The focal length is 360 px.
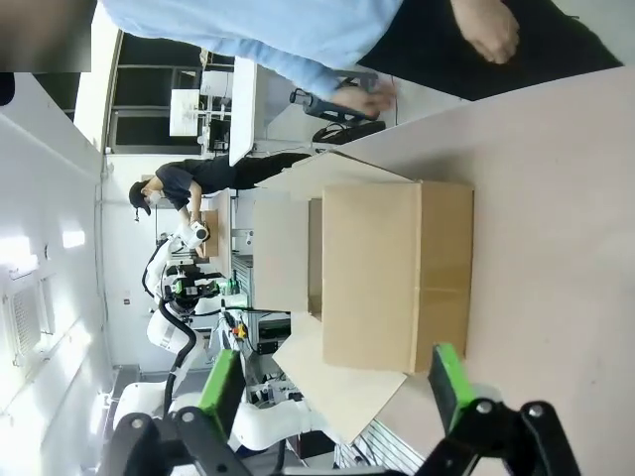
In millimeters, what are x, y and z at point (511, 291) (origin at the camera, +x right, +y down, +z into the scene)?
(260, 54, 421)

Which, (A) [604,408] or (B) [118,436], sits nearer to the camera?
(B) [118,436]

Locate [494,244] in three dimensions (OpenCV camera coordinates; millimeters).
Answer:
(249, -7, 450)

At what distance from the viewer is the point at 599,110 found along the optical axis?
0.879 ft

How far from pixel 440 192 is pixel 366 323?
0.205 meters

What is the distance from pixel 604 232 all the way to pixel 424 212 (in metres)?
0.226

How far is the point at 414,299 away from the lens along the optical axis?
1.517ft

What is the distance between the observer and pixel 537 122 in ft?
1.157

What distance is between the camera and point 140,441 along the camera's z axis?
0.082 metres

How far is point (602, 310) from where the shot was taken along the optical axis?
0.288 m

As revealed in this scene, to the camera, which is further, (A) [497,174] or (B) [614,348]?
(A) [497,174]

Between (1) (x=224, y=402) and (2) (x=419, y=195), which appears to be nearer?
(1) (x=224, y=402)

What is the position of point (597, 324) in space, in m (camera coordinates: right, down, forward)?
(0.305, 0.080, 0.294)

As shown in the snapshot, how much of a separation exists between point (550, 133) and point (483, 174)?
124 millimetres

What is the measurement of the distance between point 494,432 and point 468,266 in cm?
42.8

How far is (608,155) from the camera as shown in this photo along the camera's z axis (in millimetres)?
269

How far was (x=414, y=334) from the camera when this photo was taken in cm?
46.4

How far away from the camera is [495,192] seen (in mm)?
437

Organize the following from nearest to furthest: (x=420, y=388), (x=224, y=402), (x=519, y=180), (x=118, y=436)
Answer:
(x=118, y=436) < (x=224, y=402) < (x=519, y=180) < (x=420, y=388)

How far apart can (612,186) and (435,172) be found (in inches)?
12.09

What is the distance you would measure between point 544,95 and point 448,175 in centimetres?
20.7

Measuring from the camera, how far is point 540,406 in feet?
0.287

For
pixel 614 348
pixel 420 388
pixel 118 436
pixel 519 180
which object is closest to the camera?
pixel 118 436
